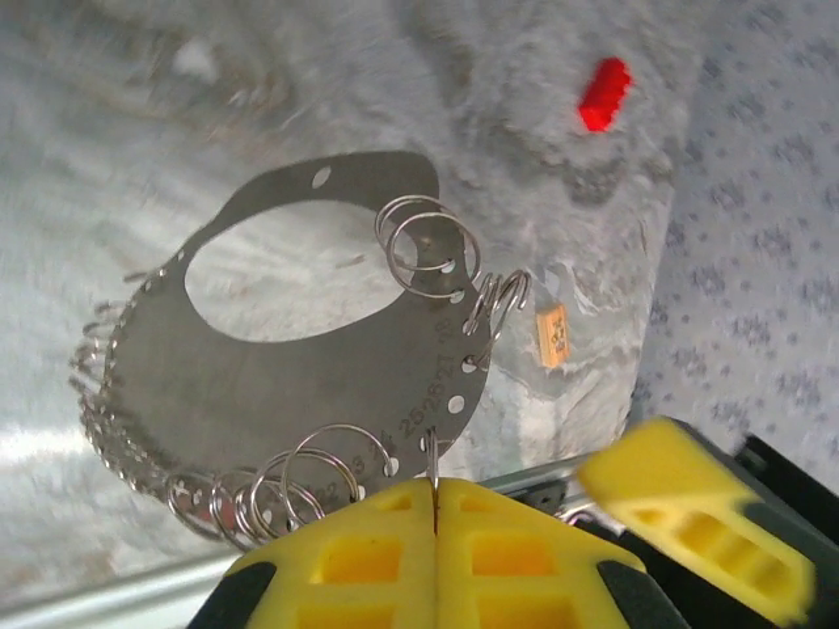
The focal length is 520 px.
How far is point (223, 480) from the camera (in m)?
0.324
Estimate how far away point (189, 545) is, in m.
0.318
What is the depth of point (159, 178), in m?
0.268
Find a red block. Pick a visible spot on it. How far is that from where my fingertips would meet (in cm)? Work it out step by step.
Where the fingertips would meet: at (433, 508), depth ≈ 9.3 cm
Red block: at (598, 108), depth ≈ 47.9 cm
Forward = object depth - fingertip depth = 47.9 - 9.3 = 38.6 cm
Right of the fingertips ≈ 16.0 cm
Down from the fingertips ≈ -22.9 cm
Distance = √(forward² + right² + down²) = √(38.6² + 16.0² + (-22.9)²) = 47.6 cm
